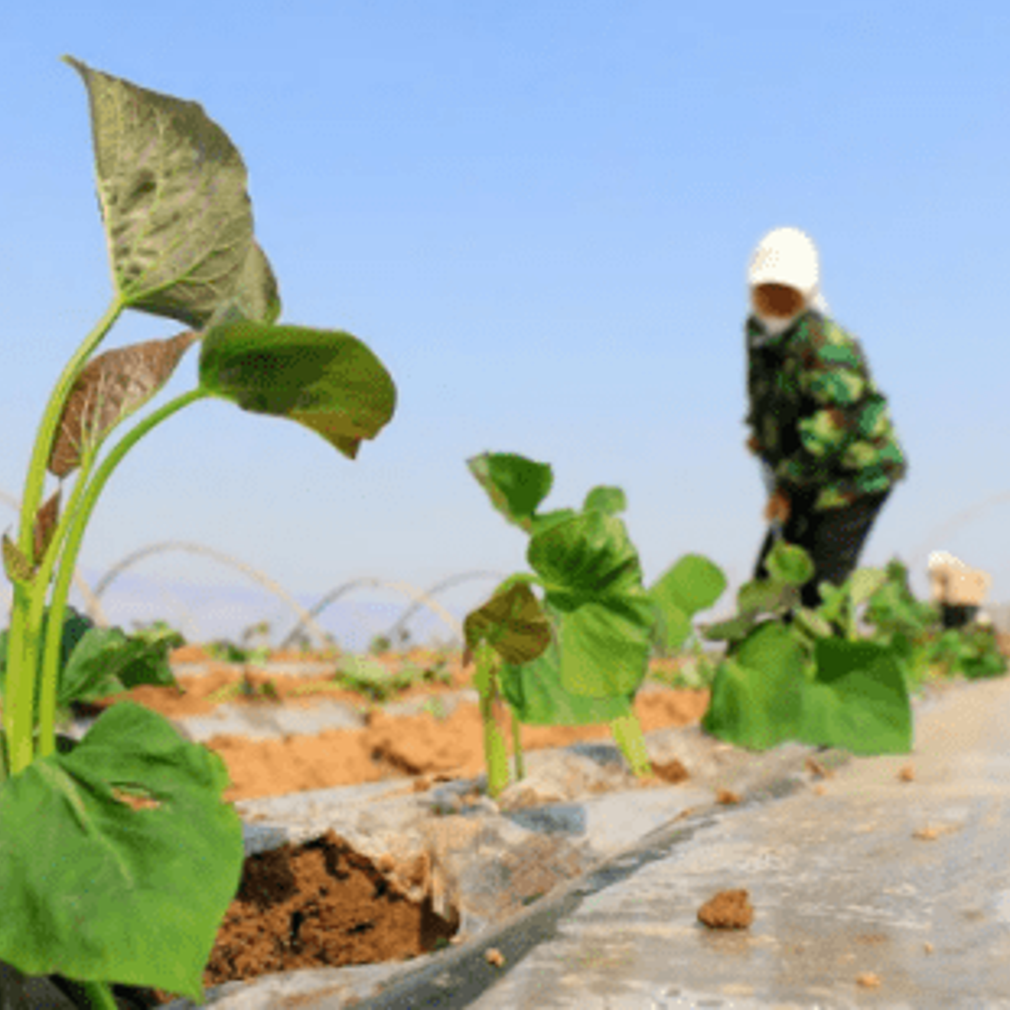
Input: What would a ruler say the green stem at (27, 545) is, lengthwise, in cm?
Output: 12 cm
